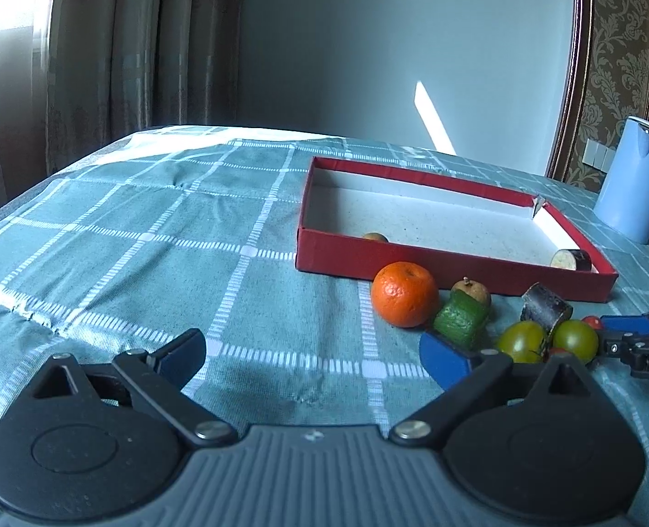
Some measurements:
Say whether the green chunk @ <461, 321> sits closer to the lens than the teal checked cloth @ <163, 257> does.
Yes.
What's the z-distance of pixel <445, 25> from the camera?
~92 centimeters.
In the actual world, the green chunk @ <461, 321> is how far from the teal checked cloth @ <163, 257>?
~21 centimeters.
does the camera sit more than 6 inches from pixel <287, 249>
Yes.
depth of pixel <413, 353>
~19 centimeters.
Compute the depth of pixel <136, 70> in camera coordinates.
~68 centimeters.
